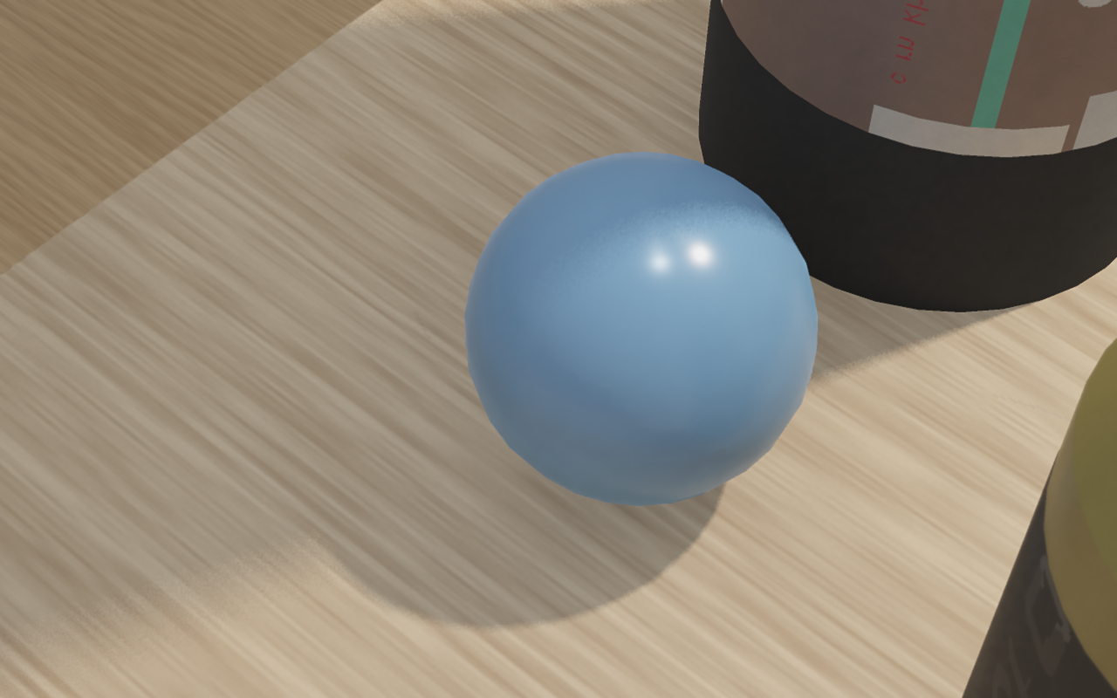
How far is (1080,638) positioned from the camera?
204mm

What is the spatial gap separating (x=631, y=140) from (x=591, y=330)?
3.89 inches

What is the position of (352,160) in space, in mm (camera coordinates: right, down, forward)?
(-39, -36, 360)

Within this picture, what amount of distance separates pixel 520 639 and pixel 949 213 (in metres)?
0.101

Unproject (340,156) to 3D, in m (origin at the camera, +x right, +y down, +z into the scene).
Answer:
(-0.041, -0.037, 0.360)

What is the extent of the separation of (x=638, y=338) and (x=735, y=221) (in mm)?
25

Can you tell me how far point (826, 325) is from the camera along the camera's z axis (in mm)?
337

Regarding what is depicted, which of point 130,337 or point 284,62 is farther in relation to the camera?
point 284,62

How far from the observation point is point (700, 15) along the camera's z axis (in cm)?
38.7

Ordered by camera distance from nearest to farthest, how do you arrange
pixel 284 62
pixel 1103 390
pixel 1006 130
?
1. pixel 1103 390
2. pixel 1006 130
3. pixel 284 62

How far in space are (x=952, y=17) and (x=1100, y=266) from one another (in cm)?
7.8

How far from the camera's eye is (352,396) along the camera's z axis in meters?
0.326

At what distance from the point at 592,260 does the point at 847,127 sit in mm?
62

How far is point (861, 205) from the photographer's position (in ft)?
1.063

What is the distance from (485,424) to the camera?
12.69 inches

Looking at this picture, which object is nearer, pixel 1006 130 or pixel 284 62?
pixel 1006 130

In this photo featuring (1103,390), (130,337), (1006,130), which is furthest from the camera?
(130,337)

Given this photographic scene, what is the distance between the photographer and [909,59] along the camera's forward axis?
296 millimetres

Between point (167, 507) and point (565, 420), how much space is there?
0.243 feet

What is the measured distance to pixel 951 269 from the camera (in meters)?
0.330

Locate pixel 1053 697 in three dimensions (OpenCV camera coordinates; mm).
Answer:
(56, 39, 214)

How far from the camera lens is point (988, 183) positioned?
12.32 inches

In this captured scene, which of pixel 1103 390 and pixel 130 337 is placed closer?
pixel 1103 390
